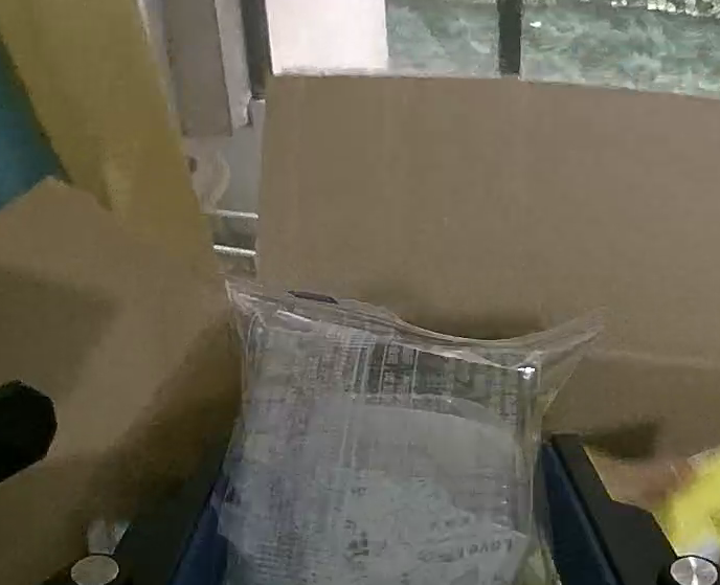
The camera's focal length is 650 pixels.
In terms of distance to the camera, which is greater: the spot at <37, 373> or the spot at <584, 211>?
the spot at <584, 211>
Report the depth value at the spot at <302, 442>. Answer in cm. No need to be exact.
12 cm
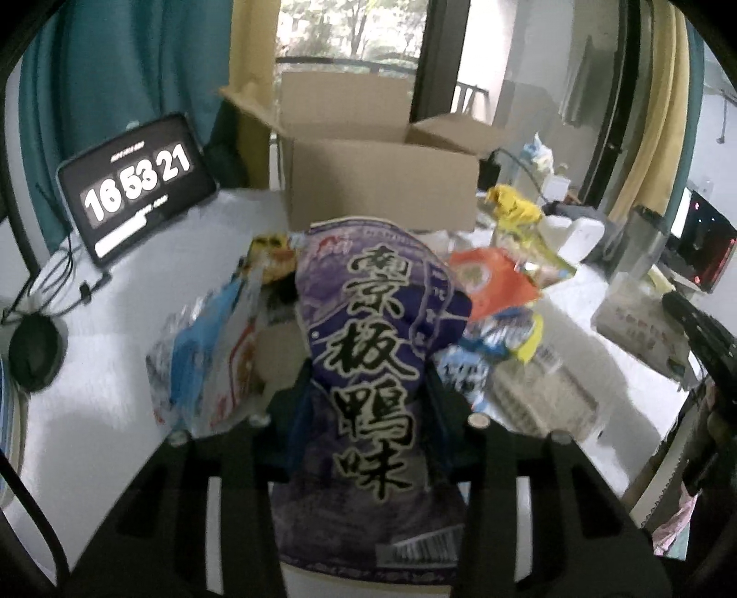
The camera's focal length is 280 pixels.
In terms of distance to the camera, which is greater: the spot at <309, 512> or the spot at <487, 371>?
the spot at <487, 371>
Report the depth value at the spot at <404, 467>. Answer in cm. No need to be exact.
8 cm
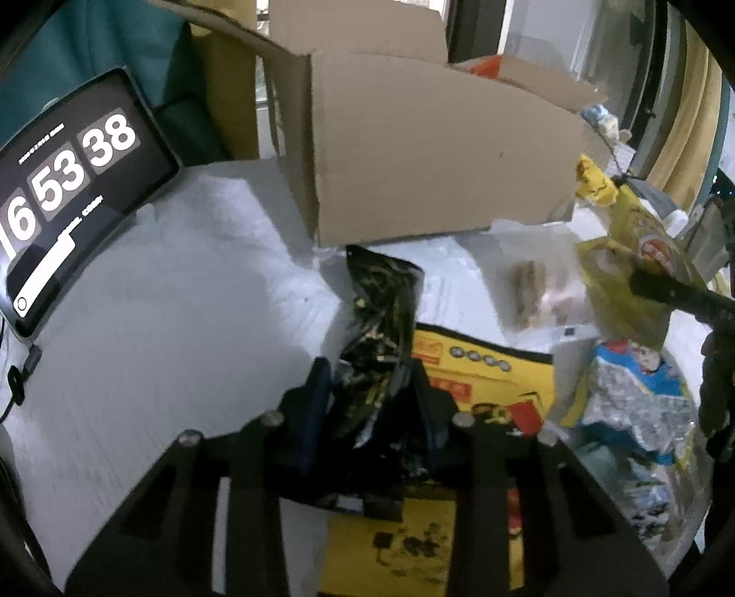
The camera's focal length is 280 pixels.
In terms of distance to the camera, which is greater: the spot at <271, 189> or the spot at <151, 425>?
the spot at <271, 189>
Report the depth value at the spot at <531, 429>. Answer in cm. No need to be exact.
11 cm
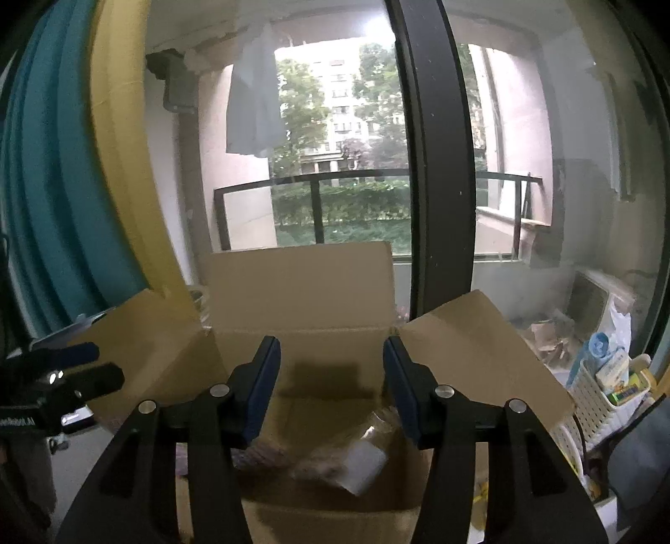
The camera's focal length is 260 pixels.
In terms of distance to the camera, which is greater: the spot at <398, 492> or the spot at <382, 401>?
the spot at <382, 401>
Report the depth value at the spot at <163, 220>. Answer in cm. No need to be exact.
28 cm
